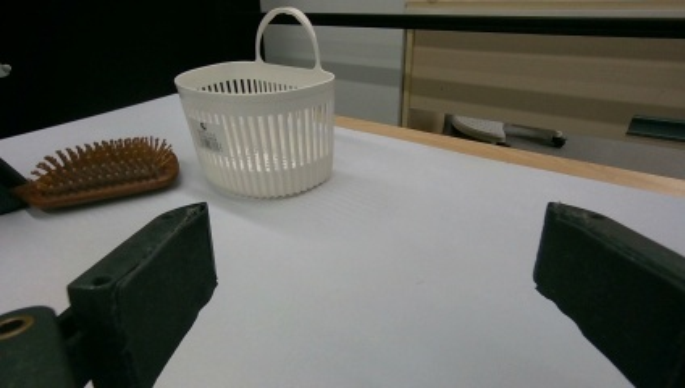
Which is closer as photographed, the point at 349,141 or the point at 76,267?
the point at 76,267

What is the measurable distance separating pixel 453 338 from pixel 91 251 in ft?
0.875

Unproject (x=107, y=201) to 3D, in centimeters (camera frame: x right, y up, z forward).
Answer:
(-22.3, -0.7, 33.2)

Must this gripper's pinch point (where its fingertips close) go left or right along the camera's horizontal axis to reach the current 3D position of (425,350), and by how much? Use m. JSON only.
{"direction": "right", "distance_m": 0.036}

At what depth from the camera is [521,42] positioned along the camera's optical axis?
120.0 cm

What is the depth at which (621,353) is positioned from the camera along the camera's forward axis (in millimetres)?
70

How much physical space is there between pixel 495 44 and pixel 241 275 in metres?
1.318

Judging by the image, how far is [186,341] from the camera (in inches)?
7.70

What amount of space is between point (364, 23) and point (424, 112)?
2.129 ft

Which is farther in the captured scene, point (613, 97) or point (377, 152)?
point (613, 97)

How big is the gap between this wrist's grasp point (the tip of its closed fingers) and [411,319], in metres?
0.119

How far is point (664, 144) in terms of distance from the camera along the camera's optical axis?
1129 millimetres

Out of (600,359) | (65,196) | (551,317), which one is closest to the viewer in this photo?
(600,359)

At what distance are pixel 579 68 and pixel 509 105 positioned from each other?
0.800ft

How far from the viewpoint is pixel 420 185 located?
348 mm

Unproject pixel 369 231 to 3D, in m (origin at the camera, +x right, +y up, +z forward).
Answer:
(0.022, -0.031, 0.282)

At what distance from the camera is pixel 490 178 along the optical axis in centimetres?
35.5

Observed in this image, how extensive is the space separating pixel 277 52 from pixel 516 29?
1.131m

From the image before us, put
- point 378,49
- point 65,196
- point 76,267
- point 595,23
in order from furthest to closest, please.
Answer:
point 378,49 → point 595,23 → point 65,196 → point 76,267

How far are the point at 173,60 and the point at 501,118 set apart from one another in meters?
1.368

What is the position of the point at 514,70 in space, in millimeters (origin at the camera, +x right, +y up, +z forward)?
(622, 444, 1256)

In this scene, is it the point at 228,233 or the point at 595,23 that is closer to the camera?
the point at 228,233

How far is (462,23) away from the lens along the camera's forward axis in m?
1.003

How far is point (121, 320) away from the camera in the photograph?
0.057 metres

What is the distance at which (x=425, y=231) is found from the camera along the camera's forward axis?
10.97 inches

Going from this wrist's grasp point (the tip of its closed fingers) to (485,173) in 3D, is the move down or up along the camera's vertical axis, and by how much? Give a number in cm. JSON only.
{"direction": "up", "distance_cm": 2.7}

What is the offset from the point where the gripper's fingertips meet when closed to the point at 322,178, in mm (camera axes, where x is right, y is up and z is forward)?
(-28, 21, 234)
